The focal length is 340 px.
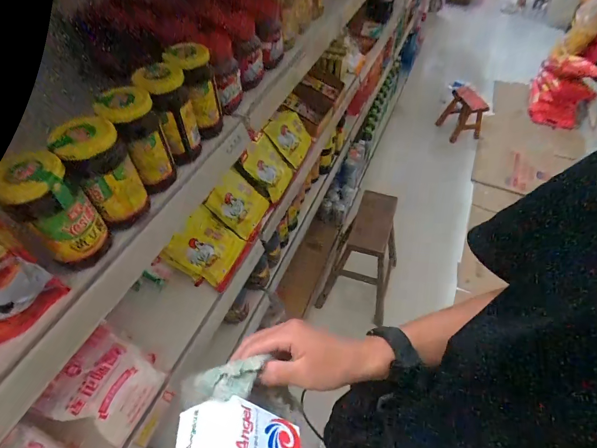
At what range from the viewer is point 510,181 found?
7.598 feet

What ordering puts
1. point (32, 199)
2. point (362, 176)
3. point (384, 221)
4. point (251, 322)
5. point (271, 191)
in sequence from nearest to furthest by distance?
point (32, 199), point (271, 191), point (251, 322), point (384, 221), point (362, 176)

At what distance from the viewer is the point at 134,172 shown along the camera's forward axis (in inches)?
16.52

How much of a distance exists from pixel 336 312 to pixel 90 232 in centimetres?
156.8

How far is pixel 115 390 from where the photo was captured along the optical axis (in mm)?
573

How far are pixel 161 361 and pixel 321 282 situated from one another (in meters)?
1.07

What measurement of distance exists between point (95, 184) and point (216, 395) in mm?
259

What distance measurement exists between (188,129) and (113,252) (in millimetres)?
194

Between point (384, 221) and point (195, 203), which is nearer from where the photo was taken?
point (195, 203)

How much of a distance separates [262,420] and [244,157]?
67.9 centimetres

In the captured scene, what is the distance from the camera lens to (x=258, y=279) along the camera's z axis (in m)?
1.10

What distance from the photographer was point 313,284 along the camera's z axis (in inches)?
68.13

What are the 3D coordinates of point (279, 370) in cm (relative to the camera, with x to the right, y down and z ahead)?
(-1.8, 13.8, 32.0)

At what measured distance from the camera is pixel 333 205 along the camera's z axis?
1697mm

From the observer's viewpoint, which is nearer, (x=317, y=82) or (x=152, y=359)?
(x=152, y=359)

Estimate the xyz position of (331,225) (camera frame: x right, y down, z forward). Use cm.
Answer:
(16.8, 1.0, 171.1)

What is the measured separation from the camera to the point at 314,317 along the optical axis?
1.76m

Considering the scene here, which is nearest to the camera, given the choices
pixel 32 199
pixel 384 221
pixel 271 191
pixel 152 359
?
pixel 32 199

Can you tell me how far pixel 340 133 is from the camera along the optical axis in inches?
59.84

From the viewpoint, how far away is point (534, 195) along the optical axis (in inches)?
10.96

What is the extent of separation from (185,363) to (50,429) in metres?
0.55

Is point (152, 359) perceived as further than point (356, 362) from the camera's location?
Yes

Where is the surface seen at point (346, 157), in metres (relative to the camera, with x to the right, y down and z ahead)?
(0.246, -0.341, 1.749)
